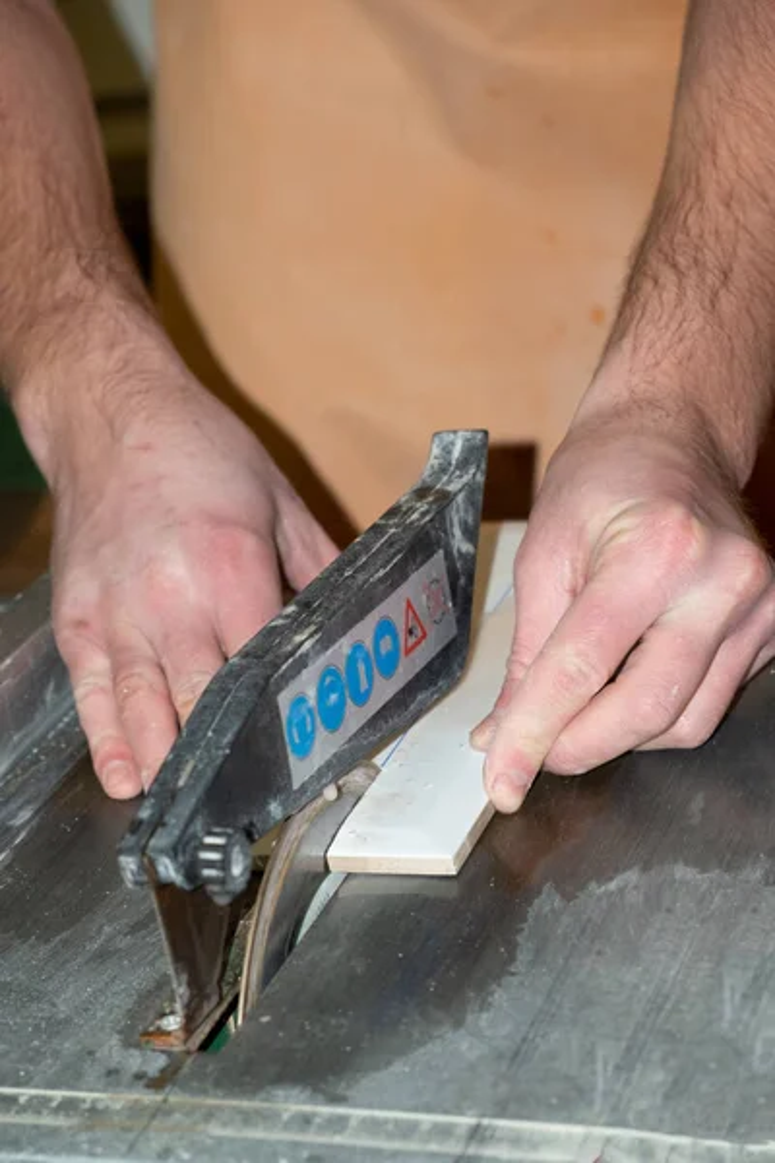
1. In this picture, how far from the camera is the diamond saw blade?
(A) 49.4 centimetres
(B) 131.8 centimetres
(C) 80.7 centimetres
(C)
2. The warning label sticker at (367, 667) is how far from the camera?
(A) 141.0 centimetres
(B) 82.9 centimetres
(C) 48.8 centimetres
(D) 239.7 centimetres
(B)
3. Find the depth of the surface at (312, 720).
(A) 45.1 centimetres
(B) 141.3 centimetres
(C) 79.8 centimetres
(C)
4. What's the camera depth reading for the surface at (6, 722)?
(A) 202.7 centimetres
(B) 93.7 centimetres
(B)
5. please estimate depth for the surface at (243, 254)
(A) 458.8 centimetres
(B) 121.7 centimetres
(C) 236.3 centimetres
(B)
